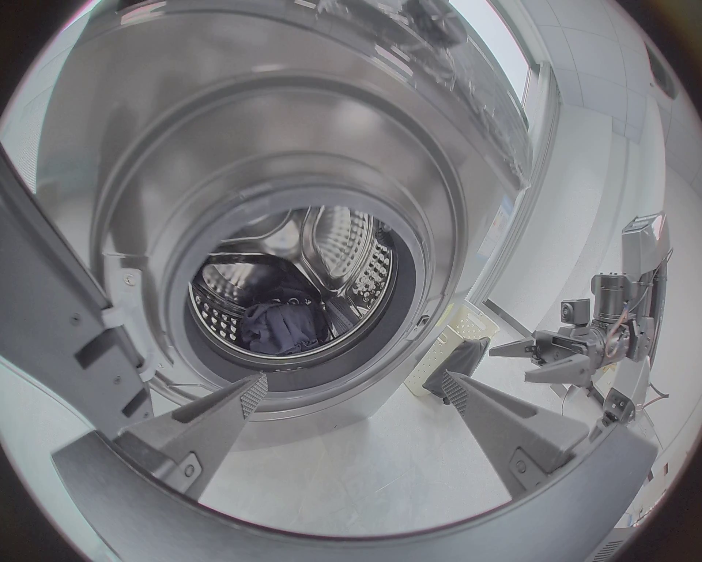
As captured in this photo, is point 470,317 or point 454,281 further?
point 470,317

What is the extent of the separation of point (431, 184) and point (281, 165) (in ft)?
0.467

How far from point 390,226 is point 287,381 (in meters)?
0.290

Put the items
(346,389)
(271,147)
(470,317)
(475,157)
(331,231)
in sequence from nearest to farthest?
(271,147)
(475,157)
(346,389)
(331,231)
(470,317)

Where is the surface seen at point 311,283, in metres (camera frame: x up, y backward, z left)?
(-0.007, -0.533, 0.113)

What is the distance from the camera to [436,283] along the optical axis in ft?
0.904

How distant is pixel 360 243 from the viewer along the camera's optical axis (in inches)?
21.74

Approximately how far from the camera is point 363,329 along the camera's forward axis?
0.362 m

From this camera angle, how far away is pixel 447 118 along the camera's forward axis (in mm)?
126

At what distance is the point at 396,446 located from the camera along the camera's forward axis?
487 mm

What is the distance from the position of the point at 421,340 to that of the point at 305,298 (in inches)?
13.24

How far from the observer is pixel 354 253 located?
56.6 centimetres

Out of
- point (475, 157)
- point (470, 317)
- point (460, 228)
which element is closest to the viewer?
point (475, 157)

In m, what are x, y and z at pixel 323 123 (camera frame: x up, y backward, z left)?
(0.109, -0.107, 0.020)

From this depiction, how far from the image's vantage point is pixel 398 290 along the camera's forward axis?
291mm

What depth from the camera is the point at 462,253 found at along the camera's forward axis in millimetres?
253

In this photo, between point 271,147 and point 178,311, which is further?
point 178,311

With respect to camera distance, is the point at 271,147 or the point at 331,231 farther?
the point at 331,231

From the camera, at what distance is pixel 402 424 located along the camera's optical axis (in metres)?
0.567

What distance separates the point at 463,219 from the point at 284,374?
365 millimetres

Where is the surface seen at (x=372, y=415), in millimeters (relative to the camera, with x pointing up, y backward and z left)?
(-463, -565, -71)

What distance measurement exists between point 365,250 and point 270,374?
41.1 cm

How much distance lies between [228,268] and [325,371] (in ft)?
1.076
